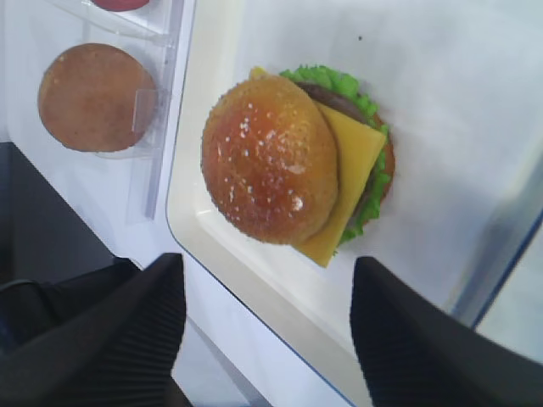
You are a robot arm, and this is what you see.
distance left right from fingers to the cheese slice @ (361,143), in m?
right by 0.042 m

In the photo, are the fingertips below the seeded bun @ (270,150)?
yes

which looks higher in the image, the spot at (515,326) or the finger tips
the finger tips

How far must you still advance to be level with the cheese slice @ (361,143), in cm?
8.6 cm

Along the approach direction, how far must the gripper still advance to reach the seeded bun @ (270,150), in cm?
8.7 cm

